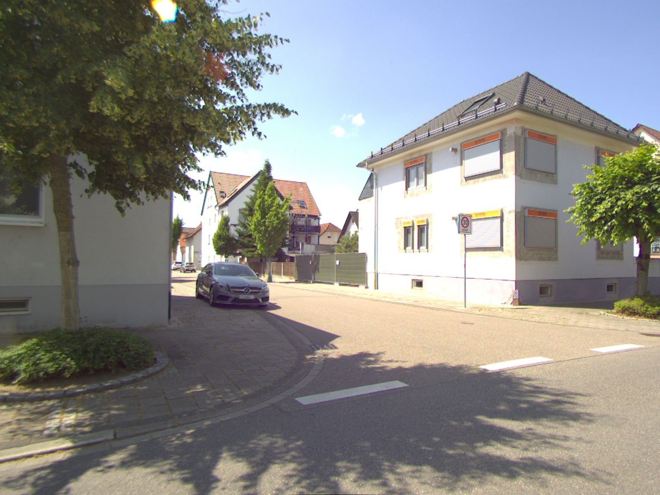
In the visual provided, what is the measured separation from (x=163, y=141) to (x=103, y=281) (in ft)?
16.1

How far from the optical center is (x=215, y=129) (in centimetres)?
416

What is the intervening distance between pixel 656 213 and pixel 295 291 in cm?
1329

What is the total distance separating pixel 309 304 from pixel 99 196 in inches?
281

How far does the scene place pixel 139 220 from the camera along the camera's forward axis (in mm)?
8607

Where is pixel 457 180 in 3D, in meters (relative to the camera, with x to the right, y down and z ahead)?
(5.40, -2.70, 17.07)

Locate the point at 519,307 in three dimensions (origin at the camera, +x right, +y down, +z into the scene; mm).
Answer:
(6321, 1914, 13412)

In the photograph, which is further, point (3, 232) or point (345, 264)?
point (345, 264)

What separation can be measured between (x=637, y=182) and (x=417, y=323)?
772 cm

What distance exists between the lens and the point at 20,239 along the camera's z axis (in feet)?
25.2

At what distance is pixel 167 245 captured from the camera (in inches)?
361

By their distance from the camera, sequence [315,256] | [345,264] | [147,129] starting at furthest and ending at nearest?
[315,256] > [345,264] > [147,129]

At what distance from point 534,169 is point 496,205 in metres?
2.00

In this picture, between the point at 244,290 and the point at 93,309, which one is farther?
the point at 244,290

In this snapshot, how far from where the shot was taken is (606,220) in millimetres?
12141

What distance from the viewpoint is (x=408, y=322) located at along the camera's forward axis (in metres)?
9.86

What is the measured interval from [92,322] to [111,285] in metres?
0.78

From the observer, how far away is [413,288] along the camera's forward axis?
1945 centimetres

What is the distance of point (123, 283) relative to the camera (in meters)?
8.47

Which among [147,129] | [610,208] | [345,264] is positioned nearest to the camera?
[147,129]

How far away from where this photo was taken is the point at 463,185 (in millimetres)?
16857

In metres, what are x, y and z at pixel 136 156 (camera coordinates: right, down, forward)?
(-2.07, -0.93, 4.40)

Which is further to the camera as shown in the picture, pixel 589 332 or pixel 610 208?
pixel 610 208
